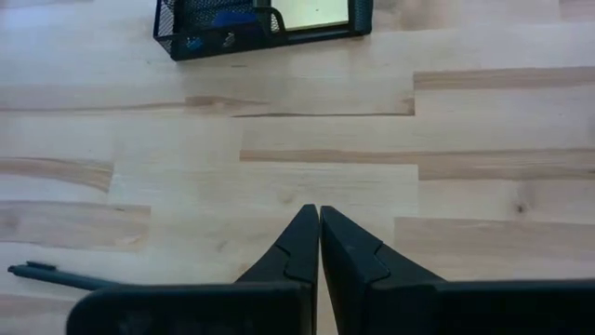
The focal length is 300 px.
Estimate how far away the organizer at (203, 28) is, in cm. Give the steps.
Real size ≈ 21.2 cm
Opposite edges: (153, 30), (370, 30)
Apparent size = 370 − 153 = 217 px
Distance = focal length × real size / apparent size = 300 × 21.2 / 217 = 29.3 cm
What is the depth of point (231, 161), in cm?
28.2
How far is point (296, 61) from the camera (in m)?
0.299
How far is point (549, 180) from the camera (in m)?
0.236
